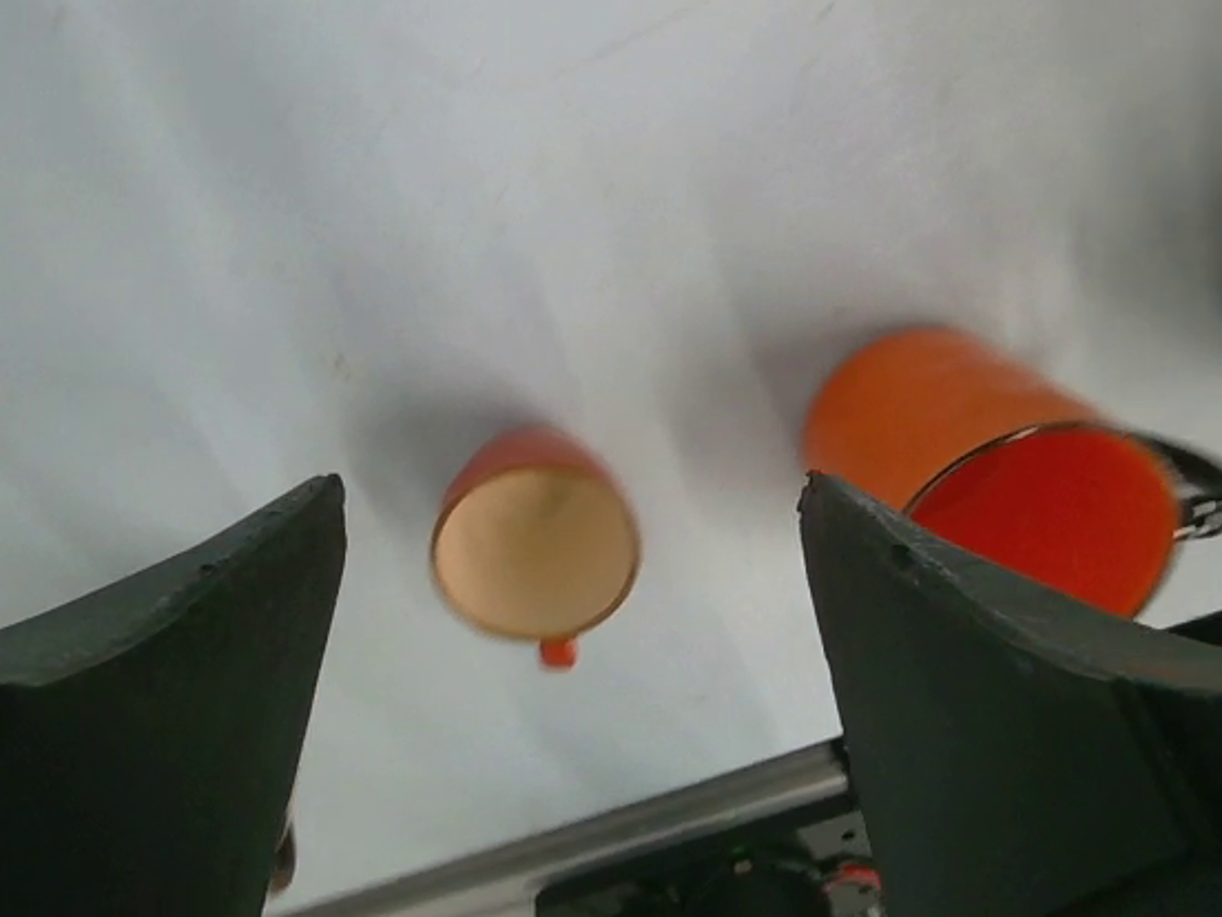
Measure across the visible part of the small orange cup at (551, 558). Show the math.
Actual size ≈ 6.5 cm
Edge pixels: (458, 477), (612, 610)
Apparent size = √((612 - 458)² + (610 - 477)²) = 203 px
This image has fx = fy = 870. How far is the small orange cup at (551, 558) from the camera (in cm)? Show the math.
Depth = focal length · actual size / apparent size = 870 · 6.5 / 203 = 27.9 cm
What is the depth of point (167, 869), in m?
0.086
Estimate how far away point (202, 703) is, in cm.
9.3
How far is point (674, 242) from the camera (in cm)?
28.5
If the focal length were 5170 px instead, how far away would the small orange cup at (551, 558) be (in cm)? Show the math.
Depth = focal length · actual size / apparent size = 5170 · 6.5 / 203 = 165.5 cm
